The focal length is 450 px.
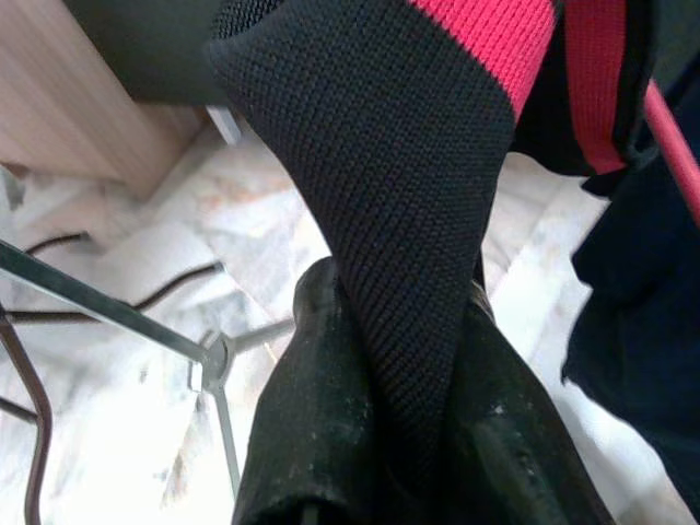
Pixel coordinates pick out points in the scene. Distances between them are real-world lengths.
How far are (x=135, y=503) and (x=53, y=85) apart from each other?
2.731 feet

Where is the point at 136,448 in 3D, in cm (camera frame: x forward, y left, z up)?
(81.7, 39.6, -34.3)

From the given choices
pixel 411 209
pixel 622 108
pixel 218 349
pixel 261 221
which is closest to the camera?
pixel 411 209

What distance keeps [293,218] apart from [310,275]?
38.29 inches

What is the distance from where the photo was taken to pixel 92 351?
953 millimetres

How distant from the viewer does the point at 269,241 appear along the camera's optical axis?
40.21 inches

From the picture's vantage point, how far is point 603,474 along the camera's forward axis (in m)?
0.65

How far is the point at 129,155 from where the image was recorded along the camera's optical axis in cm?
109.9

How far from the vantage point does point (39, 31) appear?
2.833 ft

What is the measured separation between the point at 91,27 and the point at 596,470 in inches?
48.22

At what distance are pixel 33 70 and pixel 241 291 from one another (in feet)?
1.95

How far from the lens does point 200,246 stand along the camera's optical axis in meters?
1.05

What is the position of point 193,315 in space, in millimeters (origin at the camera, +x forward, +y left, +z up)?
(951, 339, -112)

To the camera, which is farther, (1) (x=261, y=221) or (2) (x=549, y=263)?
(1) (x=261, y=221)

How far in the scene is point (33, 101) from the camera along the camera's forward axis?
37.05 inches

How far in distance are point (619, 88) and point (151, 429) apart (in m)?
0.92

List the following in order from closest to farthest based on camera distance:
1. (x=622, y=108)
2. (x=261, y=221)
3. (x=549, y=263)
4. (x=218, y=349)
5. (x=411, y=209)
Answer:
(x=411, y=209) < (x=622, y=108) < (x=218, y=349) < (x=549, y=263) < (x=261, y=221)

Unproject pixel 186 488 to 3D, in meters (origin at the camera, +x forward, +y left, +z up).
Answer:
(0.760, 0.283, -0.386)

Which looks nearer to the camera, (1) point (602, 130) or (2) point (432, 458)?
(2) point (432, 458)

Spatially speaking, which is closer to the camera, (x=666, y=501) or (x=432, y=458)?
(x=432, y=458)

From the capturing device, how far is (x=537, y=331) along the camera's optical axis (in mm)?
788

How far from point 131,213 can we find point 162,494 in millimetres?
714

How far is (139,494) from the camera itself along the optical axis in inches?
30.34
